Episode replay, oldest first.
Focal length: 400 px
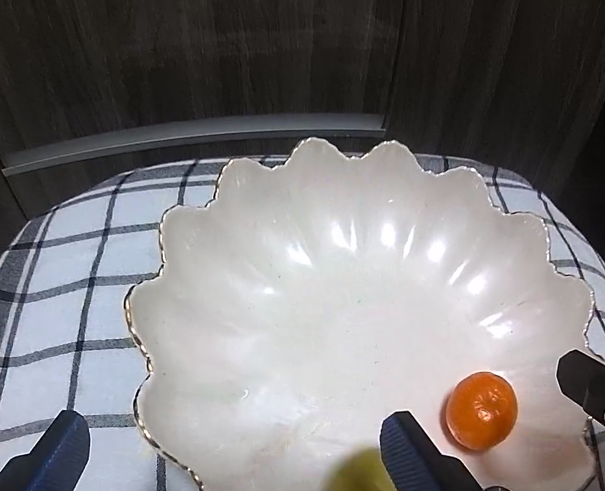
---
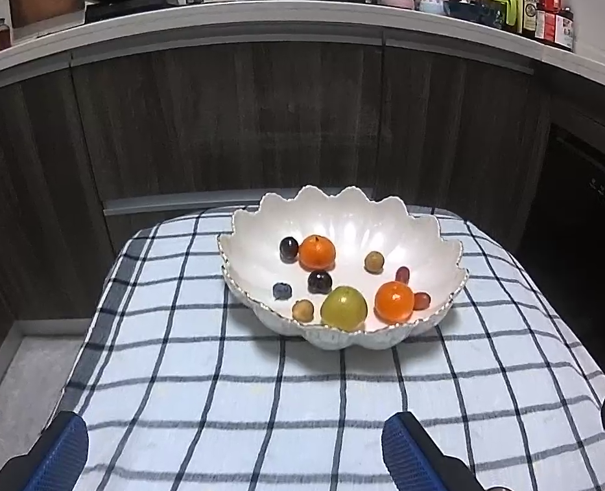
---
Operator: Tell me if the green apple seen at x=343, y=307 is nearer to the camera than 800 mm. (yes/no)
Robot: yes
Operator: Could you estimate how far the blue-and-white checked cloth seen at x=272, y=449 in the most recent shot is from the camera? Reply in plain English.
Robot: The blue-and-white checked cloth seen at x=272, y=449 in the most recent shot is at a depth of 296 mm.
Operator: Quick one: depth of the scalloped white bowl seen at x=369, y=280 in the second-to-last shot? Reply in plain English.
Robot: The distance from the camera to the scalloped white bowl seen at x=369, y=280 in the second-to-last shot is 286 mm.
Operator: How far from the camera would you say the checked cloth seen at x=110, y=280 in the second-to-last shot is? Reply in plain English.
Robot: Measured from the camera, the checked cloth seen at x=110, y=280 in the second-to-last shot is 269 mm away.
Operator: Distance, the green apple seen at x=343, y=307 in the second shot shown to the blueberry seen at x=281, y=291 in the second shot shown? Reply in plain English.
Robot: The real-world distance between the green apple seen at x=343, y=307 in the second shot shown and the blueberry seen at x=281, y=291 in the second shot shown is approximately 87 mm.
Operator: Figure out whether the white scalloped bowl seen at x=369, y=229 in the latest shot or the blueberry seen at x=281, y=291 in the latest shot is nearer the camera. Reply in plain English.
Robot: Out of the blueberry seen at x=281, y=291 in the latest shot and the white scalloped bowl seen at x=369, y=229 in the latest shot, closest to the camera is the blueberry.
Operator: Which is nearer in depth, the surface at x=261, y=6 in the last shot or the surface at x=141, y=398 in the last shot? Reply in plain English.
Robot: Of the surface at x=261, y=6 in the last shot and the surface at x=141, y=398 in the last shot, the camera is closer to the surface at x=141, y=398 in the last shot.
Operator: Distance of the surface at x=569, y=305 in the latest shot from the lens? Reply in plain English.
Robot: From the lens, the surface at x=569, y=305 in the latest shot is about 727 mm away.
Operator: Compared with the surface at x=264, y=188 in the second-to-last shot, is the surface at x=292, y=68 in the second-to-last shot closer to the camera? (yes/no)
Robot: no
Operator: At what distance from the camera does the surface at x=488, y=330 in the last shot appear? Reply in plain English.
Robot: The photo places the surface at x=488, y=330 in the last shot at a depth of 428 mm.
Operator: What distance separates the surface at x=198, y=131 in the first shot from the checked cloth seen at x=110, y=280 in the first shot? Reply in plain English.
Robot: The direct distance between the surface at x=198, y=131 in the first shot and the checked cloth seen at x=110, y=280 in the first shot works out to 313 mm.
